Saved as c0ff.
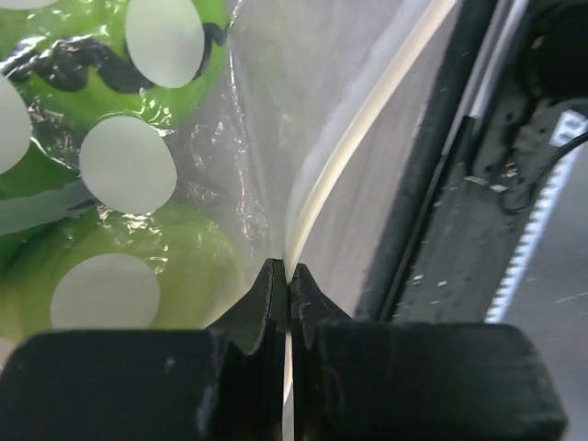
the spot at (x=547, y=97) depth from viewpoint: 25.9 centimeters
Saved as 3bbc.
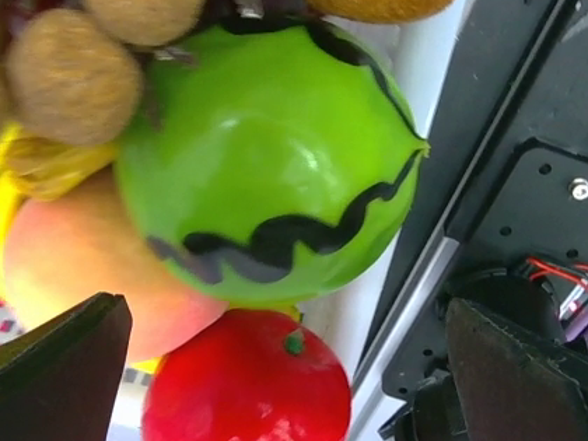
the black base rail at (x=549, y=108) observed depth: 26.6 centimeters
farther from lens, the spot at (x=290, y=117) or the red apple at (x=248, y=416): the red apple at (x=248, y=416)
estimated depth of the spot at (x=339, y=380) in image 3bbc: 19.9 centimeters
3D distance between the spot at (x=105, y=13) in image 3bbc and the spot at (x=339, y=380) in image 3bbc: 14.6 centimeters
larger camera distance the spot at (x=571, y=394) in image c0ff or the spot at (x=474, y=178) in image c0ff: the spot at (x=571, y=394) in image c0ff
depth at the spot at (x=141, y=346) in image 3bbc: 18.0 centimeters
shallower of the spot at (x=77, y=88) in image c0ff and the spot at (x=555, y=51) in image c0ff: the spot at (x=77, y=88) in image c0ff
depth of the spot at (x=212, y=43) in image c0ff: 12.5 centimeters
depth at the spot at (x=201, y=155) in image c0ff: 20.4 centimeters
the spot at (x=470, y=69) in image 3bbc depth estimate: 27.2 centimeters
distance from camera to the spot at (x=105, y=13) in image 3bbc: 10.2 centimeters
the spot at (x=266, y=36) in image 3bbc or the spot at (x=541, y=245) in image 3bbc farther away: the spot at (x=541, y=245) in image 3bbc
